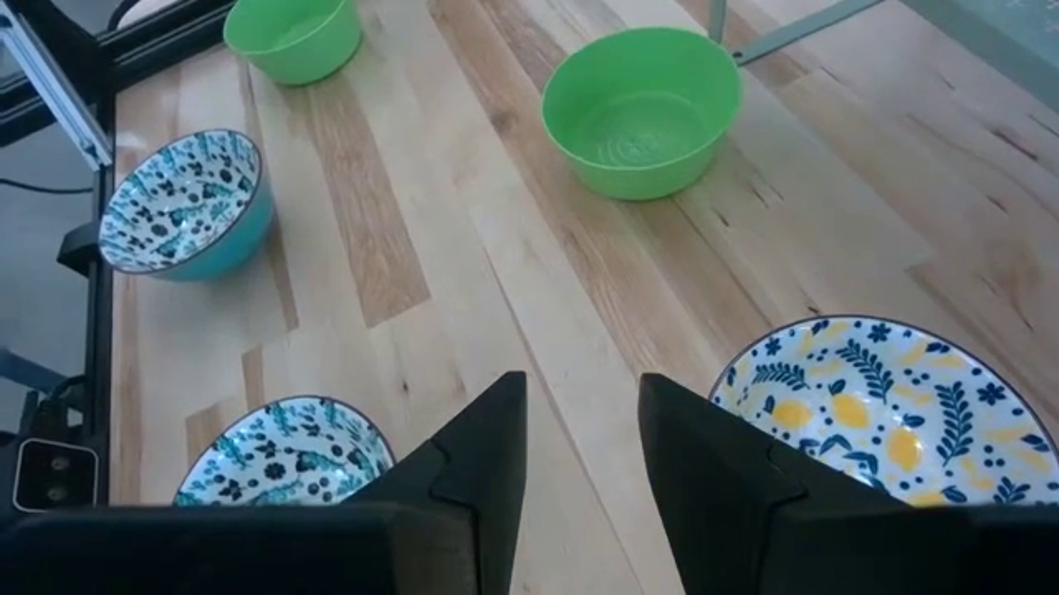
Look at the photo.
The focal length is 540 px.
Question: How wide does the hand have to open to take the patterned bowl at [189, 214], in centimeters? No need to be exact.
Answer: About 12 cm

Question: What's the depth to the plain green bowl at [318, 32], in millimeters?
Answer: About 437 mm

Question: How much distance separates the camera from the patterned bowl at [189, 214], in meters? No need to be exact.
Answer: About 0.40 m

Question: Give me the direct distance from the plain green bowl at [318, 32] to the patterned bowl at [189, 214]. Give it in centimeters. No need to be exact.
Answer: About 18 cm

